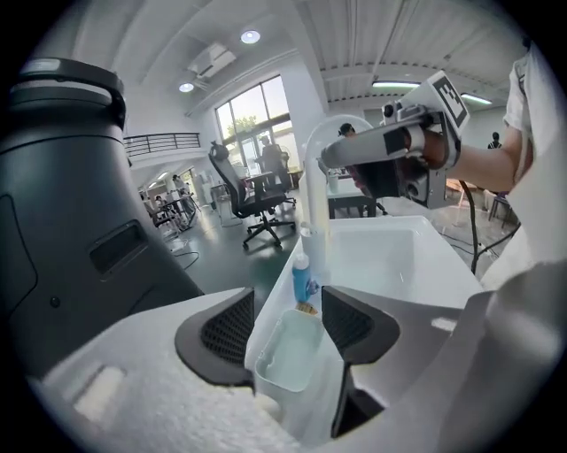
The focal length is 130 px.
depth of the spot at 388,195: 147 mm
depth of the spot at 246,277: 1076 mm
depth of the spot at 248,201: 1332 mm
depth of the spot at 402,267: 369 mm
depth of the spot at 362,160: 103 mm
depth of the spot at 283,182: 2270 mm
straight-line distance the spot at 362,160 to the spot at 283,182: 2261 mm
the spot at 172,206 depth (from camera): 3396 mm
